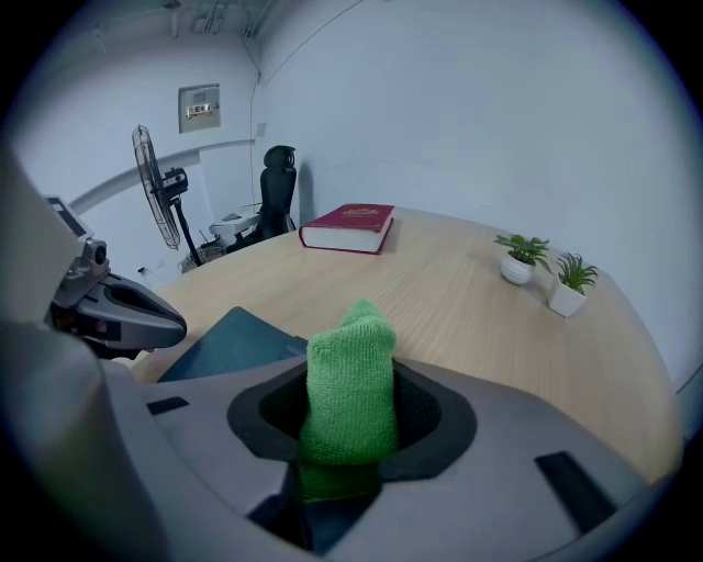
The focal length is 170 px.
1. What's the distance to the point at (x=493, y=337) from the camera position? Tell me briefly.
14.7 cm from the camera.
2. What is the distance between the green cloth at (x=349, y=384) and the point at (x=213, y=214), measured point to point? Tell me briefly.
Straight line: 264.2 cm.
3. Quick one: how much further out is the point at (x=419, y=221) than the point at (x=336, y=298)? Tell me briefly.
Just about 32.9 cm.
